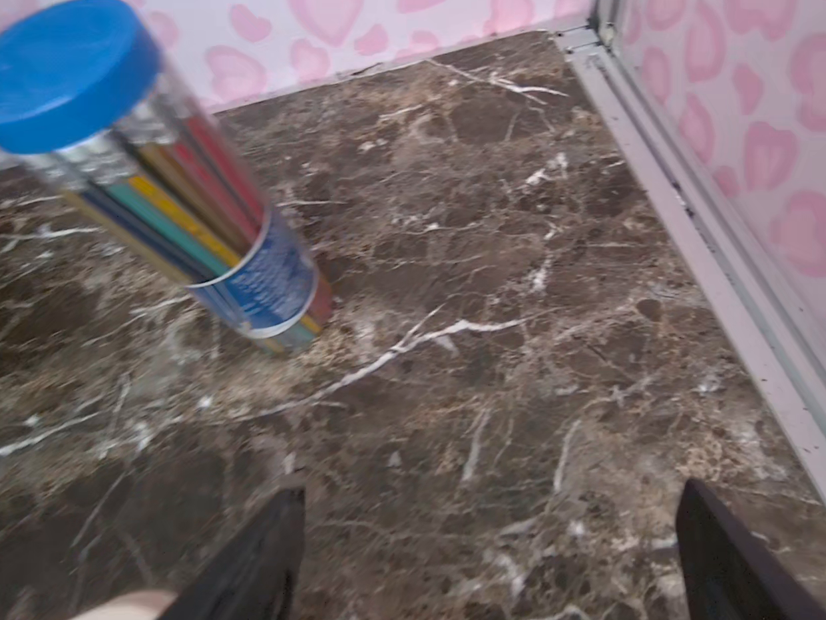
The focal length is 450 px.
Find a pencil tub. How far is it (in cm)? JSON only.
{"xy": [69, 88], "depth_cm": 15.0}
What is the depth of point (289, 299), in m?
0.28
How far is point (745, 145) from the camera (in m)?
0.38
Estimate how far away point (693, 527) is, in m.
0.09
